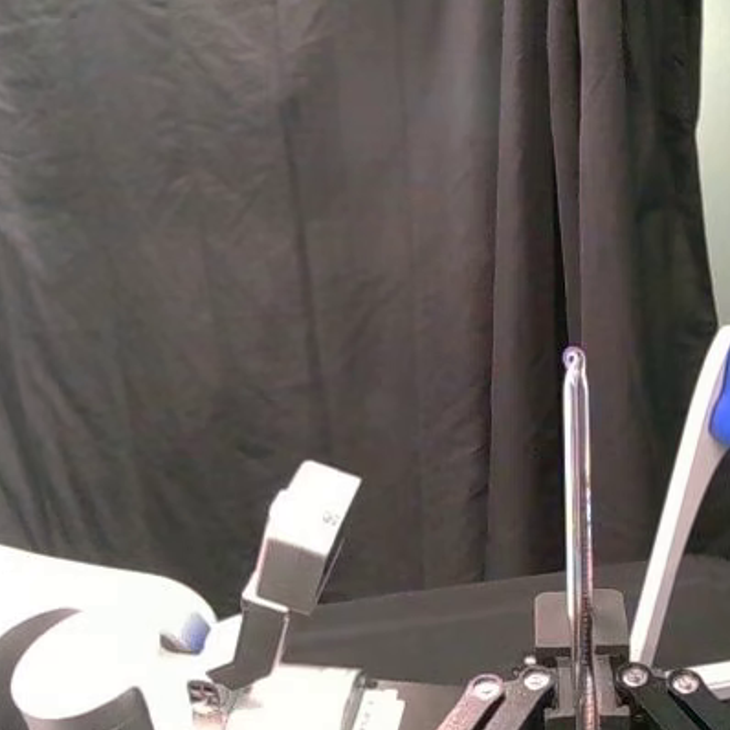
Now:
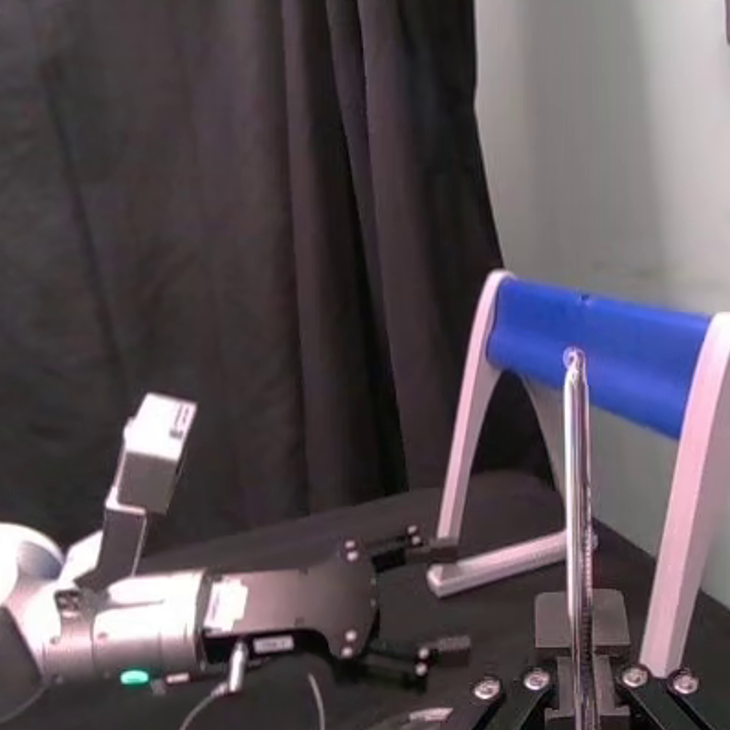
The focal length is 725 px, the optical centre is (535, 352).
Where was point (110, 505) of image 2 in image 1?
[249, 596]
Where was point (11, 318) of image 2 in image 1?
[234, 339]
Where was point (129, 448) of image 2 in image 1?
[275, 534]
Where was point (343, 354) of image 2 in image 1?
[536, 401]
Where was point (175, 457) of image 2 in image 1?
[326, 544]
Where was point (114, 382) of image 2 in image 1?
[315, 407]
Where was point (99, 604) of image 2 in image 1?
[235, 702]
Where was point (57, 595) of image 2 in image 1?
[190, 686]
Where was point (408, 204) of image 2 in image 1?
[618, 244]
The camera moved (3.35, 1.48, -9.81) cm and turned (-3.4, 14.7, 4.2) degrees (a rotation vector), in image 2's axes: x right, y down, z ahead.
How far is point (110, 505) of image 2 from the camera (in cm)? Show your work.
Same point in image 1: (249, 596)
Lens distortion: small
With the camera's turn undone = (249, 596) rotated by (3.4, -14.7, -4.2) degrees = (34, 611)
Shift in y = 611 − 505 = 106 px
Pixels from centre = 611 − 352 = 259 px
Depth = (focal length × move down − pixels from centre × move ahead) / shift = (725 × 1.48 − 259 × (-9.81)) / 106 = (1073 − (-2540.79)) / 106 = 3613.79 / 106 = 34.1 cm
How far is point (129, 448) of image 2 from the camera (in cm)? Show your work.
Same point in image 1: (275, 534)
Lens distortion: small
With the camera's turn undone = (275, 534) rotated by (3.4, -14.7, -4.2) degrees = (60, 538)
Shift in y = 538 − 448 = 90 px
Pixels from centre = 538 − 352 = 186 px
Depth = (focal length × move down − pixels from centre × move ahead) / shift = (725 × 1.48 − 186 × (-9.81)) / 90 = (1073 − (-1824.66)) / 90 = 2897.66 / 90 = 32.2 cm
